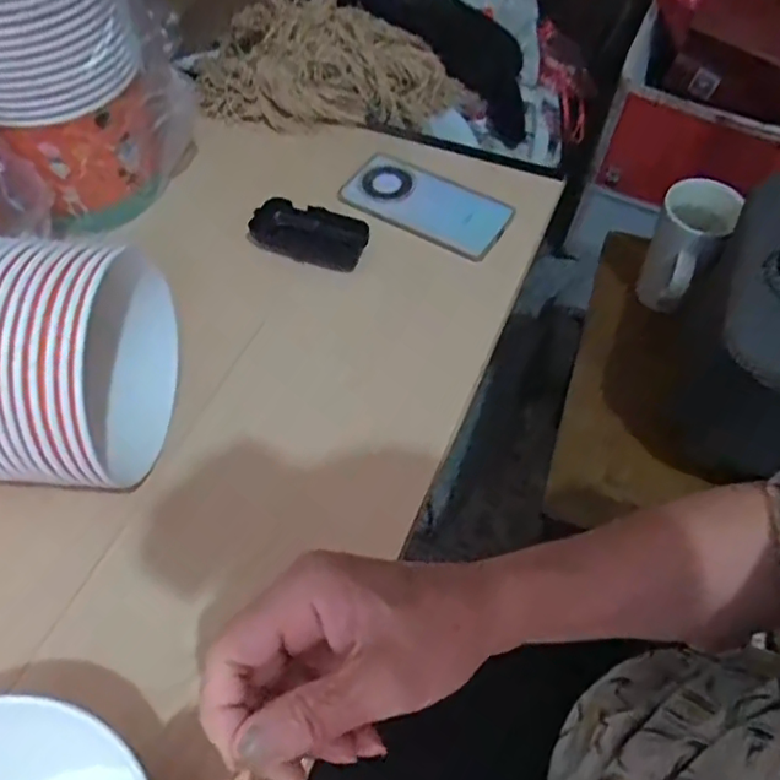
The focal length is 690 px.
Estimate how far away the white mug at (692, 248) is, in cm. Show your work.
Edge pixels: (713, 179), (659, 311)
Physical span across the line of sight ~ 16.7 cm
Apparent span = sqrt((713 - 659)**2 + (311 - 179)**2) = 143 px
Distance from the camera = focal length * physical span / apparent span = 690 * 16.7 / 143 = 80.6 cm
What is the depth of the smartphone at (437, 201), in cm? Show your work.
Edge pixels: (355, 174), (499, 237)
Physical span across the line of sight ~ 15.8 cm
Apparent span = sqrt((499 - 355)**2 + (237 - 174)**2) = 157 px
Distance from the camera = focal length * physical span / apparent span = 690 * 15.8 / 157 = 69.4 cm
